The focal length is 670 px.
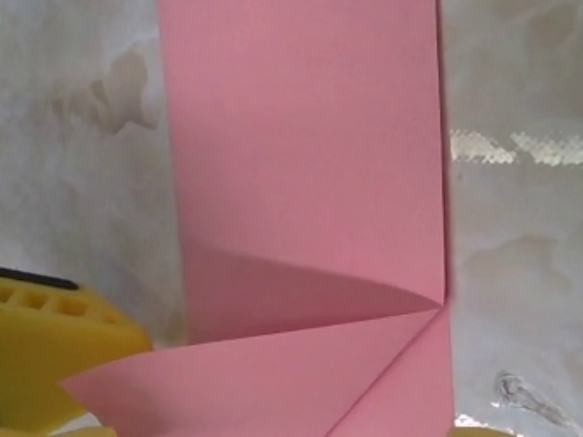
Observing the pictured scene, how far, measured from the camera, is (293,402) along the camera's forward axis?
170 mm

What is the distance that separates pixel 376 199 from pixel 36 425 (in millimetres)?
124

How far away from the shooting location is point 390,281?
14.7 cm

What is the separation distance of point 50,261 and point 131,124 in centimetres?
9.4

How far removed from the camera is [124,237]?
23.4cm

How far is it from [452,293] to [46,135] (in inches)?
7.89

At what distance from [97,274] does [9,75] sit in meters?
0.11

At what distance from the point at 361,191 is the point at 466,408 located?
5.1cm

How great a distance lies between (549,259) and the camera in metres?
0.12

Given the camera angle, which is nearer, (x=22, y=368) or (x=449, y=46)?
(x=449, y=46)

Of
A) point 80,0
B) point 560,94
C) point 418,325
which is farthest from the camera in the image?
point 80,0

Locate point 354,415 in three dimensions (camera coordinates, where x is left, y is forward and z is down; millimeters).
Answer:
(-15, 159, 46)

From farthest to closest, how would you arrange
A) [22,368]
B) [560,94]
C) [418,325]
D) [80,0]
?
[80,0] > [22,368] > [418,325] > [560,94]

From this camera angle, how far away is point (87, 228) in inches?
10.05

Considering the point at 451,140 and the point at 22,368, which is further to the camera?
the point at 22,368

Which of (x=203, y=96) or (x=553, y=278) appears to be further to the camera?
(x=203, y=96)

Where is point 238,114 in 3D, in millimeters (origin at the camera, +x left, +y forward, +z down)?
(14, 180, -28)

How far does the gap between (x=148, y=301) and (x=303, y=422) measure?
80 mm

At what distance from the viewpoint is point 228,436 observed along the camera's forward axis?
7.17 inches

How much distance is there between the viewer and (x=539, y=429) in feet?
0.41

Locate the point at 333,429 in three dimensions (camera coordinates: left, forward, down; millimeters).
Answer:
(-10, 164, 51)

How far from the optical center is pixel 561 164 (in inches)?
4.58

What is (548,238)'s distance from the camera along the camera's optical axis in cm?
11.9
